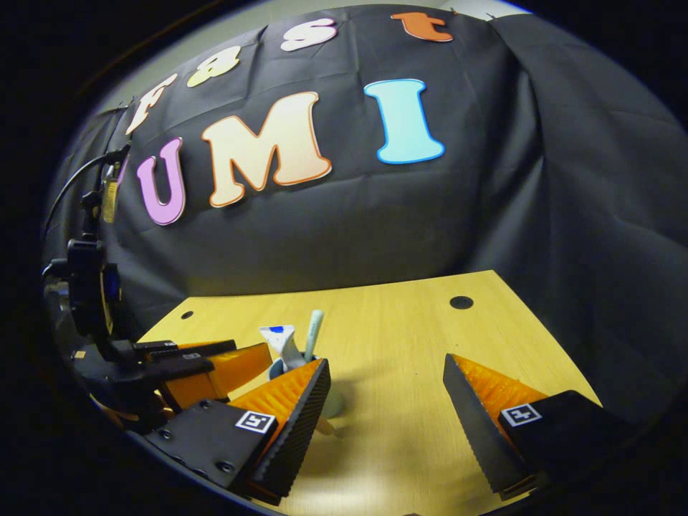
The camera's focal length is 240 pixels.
less depth (the spot at (x=435, y=368) vs the spot at (x=461, y=244)) ... the spot at (x=435, y=368)
3D dist the spot at (x=514, y=122) to the spot at (x=380, y=327) ... 31.4 inches
the spot at (x=435, y=368) / the spot at (x=461, y=244) distance ... 17.3 inches
camera range to the spot at (x=514, y=168) ... 19.6 inches
lens-to-spot at (x=380, y=327) distance ... 17.0 inches
